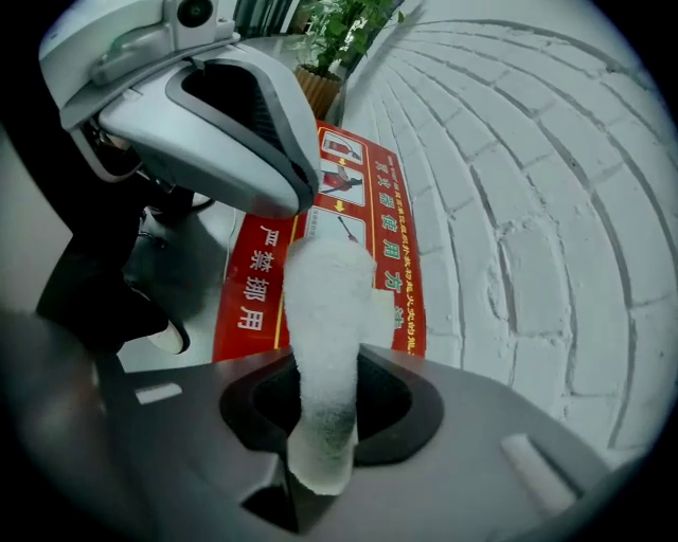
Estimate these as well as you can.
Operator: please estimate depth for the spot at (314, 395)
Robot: ~7.3 centimeters.
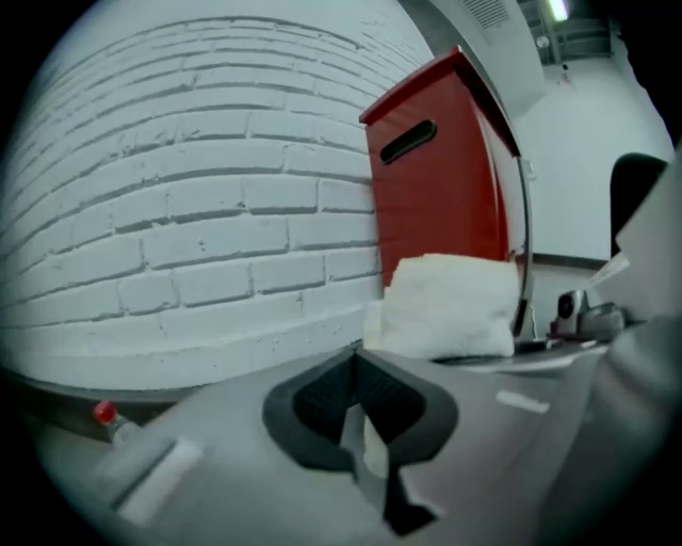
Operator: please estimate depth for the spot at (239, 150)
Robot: ~18.9 centimeters.
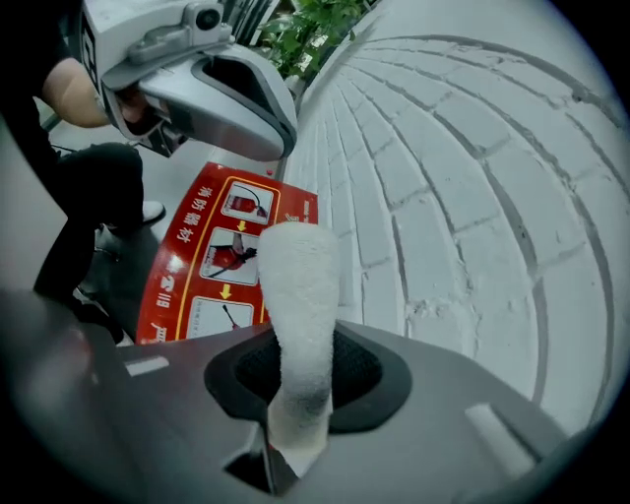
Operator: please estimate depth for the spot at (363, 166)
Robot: ~26.1 centimeters.
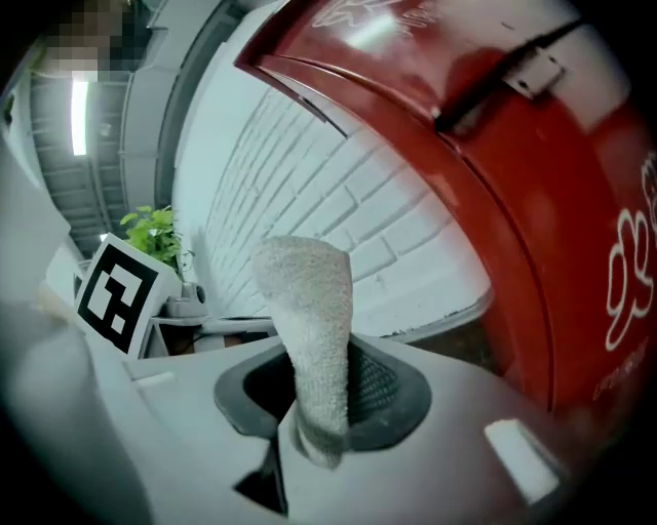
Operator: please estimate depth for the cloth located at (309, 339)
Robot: ~7.6 centimeters.
